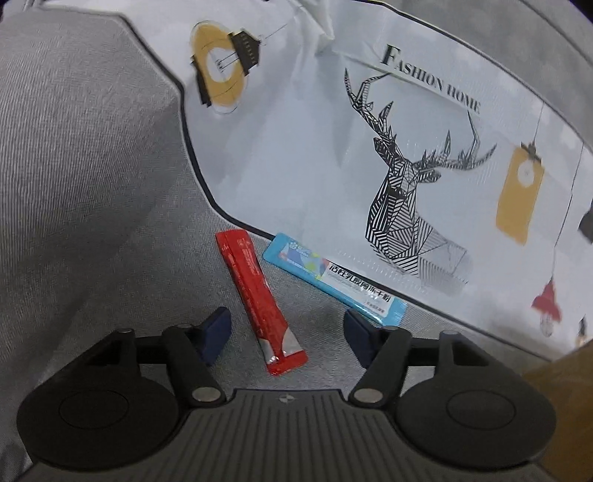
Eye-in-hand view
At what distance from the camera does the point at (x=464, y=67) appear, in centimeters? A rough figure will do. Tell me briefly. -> The point at (x=464, y=67) appears at a camera distance of 22 centimeters.
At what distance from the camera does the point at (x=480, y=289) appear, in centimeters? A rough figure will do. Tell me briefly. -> The point at (x=480, y=289) appears at a camera distance of 23 centimeters.
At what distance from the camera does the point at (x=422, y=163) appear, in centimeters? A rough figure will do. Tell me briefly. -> The point at (x=422, y=163) appears at a camera distance of 26 centimeters.
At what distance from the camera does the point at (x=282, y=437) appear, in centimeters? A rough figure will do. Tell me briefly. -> The point at (x=282, y=437) appears at a camera distance of 4 centimeters.
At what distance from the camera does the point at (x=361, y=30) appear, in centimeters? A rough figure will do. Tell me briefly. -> The point at (x=361, y=30) appears at a camera distance of 24 centimeters.
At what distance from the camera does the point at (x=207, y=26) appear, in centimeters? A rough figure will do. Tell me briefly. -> The point at (x=207, y=26) appears at a camera distance of 13 centimeters.
